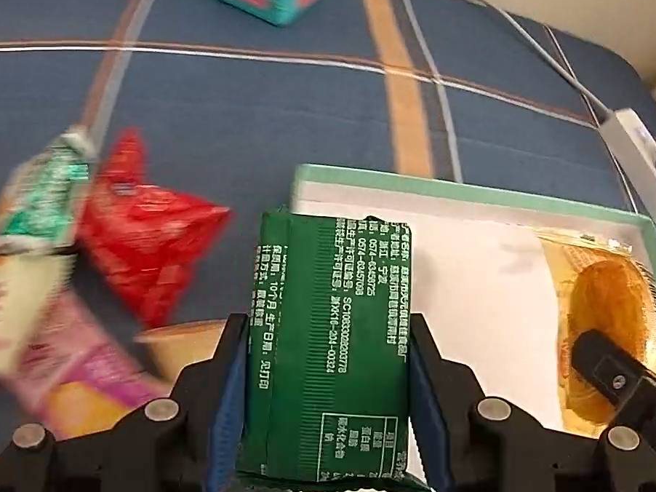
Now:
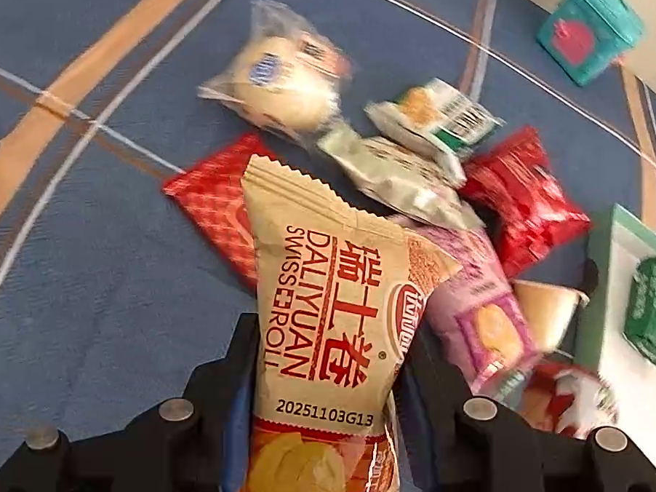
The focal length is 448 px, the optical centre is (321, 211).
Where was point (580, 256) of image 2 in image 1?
hidden
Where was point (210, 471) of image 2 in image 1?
on the gripper
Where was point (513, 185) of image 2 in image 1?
[96, 221]
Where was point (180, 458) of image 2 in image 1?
on the gripper
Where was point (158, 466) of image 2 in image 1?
on the gripper
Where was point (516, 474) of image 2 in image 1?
on the gripper
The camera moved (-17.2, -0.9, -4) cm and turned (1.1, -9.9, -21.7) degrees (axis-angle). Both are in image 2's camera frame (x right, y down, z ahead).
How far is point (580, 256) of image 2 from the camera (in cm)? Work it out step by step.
Match in image 1: hidden, so can't triangulate
Depth ≈ 27.5 cm
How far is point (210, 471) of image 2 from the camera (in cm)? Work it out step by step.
Match in image 1: it moves with the camera, so can't triangulate
Depth ≈ 6.6 cm
